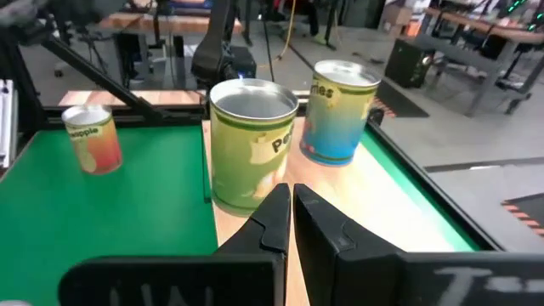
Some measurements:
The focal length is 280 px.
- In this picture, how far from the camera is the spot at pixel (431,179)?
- I'd estimate 0.525 meters.
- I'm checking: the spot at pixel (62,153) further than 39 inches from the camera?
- no
